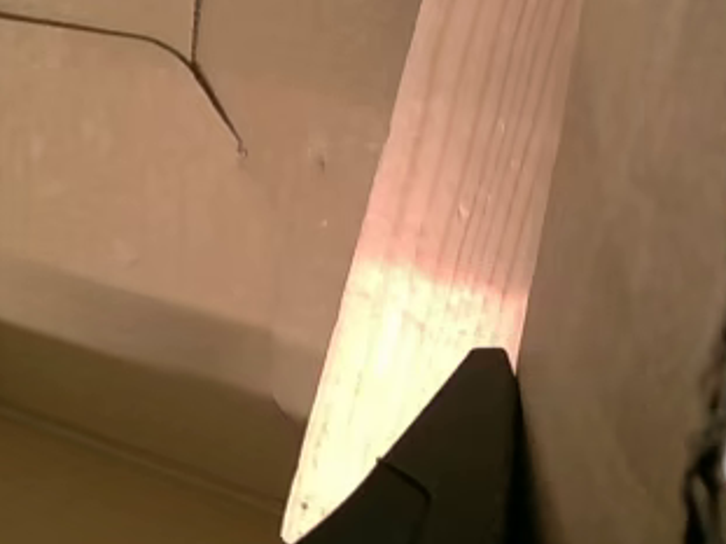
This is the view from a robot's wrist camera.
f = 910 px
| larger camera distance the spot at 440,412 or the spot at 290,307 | The spot at 290,307 |
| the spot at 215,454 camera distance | 0.269 m |
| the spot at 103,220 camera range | 0.273 m |
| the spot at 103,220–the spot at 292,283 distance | 0.066 m |
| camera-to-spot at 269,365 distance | 0.256 m |
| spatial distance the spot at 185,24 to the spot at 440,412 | 0.188 m |
